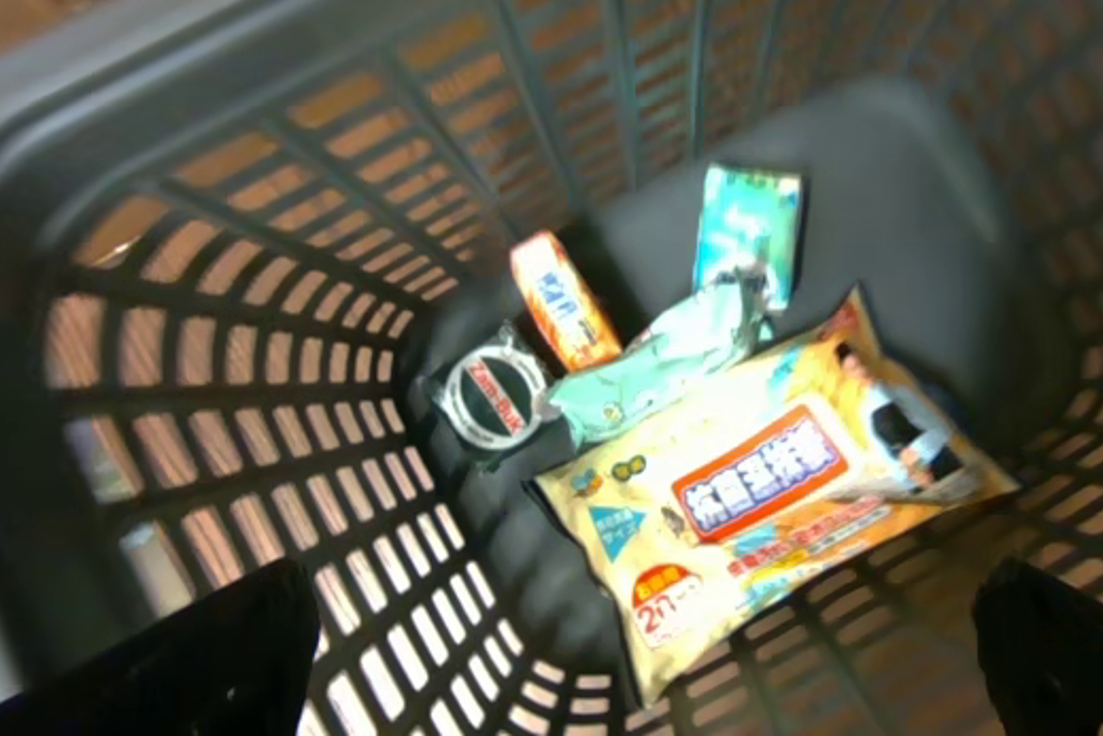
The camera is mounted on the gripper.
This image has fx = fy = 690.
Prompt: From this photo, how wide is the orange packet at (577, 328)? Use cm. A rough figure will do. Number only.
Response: 3

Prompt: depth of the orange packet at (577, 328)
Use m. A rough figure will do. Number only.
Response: 0.35

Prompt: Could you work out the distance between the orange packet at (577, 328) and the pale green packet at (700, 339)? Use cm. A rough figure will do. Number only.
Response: 6

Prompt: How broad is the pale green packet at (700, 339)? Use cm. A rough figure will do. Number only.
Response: 4

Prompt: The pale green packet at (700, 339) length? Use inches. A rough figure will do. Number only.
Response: 5

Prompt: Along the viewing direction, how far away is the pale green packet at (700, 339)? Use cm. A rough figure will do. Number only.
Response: 35

